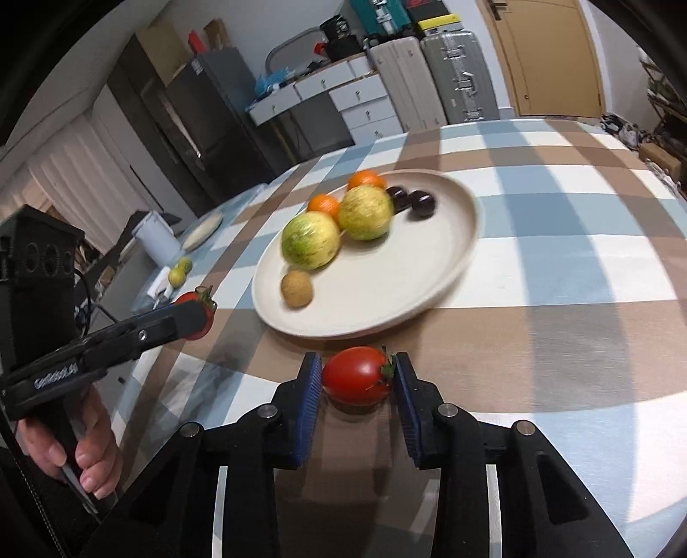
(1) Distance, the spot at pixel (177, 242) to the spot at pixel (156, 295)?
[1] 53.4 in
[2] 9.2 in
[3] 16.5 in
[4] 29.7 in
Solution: 3
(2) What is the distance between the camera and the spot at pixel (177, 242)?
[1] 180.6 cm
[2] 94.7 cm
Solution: 2
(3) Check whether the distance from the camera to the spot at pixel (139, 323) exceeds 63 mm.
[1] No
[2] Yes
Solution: 2
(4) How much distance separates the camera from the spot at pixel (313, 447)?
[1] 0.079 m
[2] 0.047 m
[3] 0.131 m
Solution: 3
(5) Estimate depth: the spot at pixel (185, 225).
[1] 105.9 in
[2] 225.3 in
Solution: 1
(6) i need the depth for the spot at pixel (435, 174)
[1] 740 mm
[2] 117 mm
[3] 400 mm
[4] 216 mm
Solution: 4
